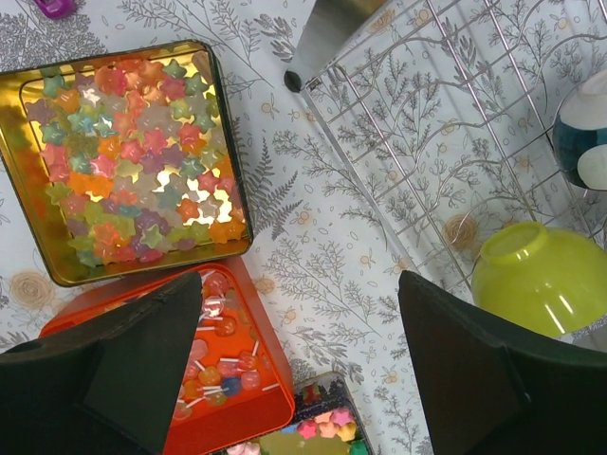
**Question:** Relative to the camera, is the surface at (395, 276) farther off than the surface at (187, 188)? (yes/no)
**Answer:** Yes.

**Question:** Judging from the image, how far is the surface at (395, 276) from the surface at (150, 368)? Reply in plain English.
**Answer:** Between the surface at (395, 276) and the surface at (150, 368), the distance is 32.3 centimetres.

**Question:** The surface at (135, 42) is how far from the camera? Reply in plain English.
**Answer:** The camera sees the surface at (135, 42) at a depth of 30.9 centimetres.

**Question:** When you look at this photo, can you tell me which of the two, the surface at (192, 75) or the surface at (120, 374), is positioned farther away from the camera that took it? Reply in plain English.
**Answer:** Measured from the camera, the farther of the surface at (192, 75) and the surface at (120, 374) is the surface at (192, 75).

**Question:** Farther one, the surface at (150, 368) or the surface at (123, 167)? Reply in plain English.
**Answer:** Comparing how far the surface at (150, 368) and the surface at (123, 167) are from the camera, the farther is the surface at (123, 167).

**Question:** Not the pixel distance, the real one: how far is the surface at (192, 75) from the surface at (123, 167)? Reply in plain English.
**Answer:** The surface at (192, 75) and the surface at (123, 167) sit about 10.1 centimetres from each other.

